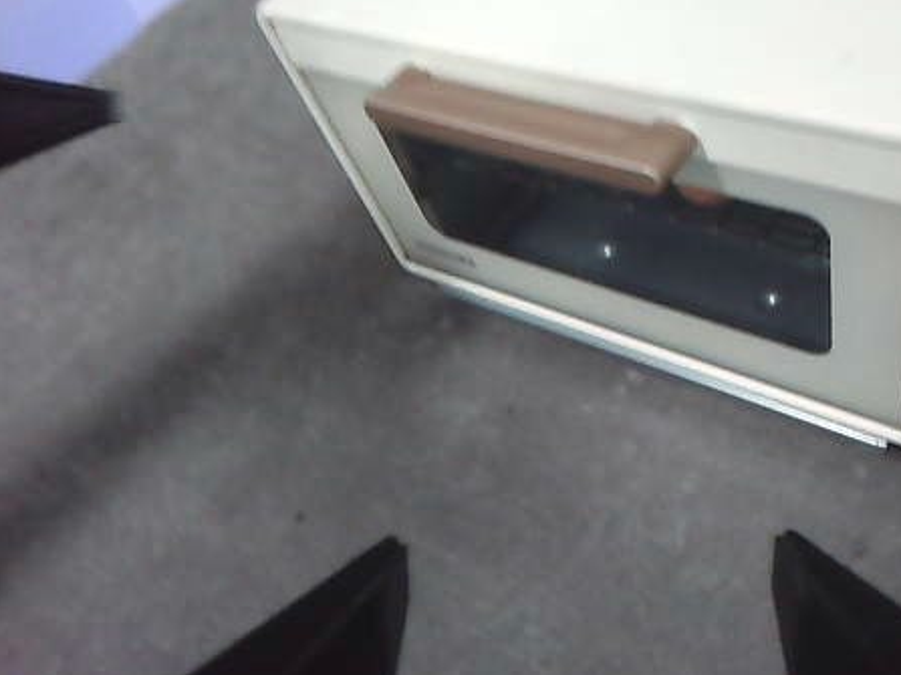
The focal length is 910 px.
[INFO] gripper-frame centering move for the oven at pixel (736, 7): 2.1 in to the right, 2.6 in up
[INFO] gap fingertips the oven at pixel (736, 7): 10.1 in
